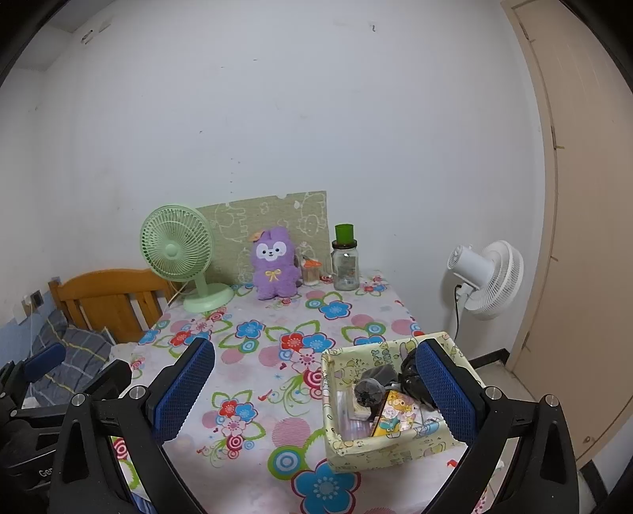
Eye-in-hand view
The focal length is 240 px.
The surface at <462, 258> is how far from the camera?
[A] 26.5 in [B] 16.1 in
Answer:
[A]
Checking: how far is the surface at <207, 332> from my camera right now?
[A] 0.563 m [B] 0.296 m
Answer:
[A]
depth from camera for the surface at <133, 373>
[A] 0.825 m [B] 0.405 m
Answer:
[B]
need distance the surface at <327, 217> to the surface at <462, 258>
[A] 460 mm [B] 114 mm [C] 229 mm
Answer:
[A]
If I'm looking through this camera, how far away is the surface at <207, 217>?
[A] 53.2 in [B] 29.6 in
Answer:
[B]
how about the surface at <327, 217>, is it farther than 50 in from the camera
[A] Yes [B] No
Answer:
[B]
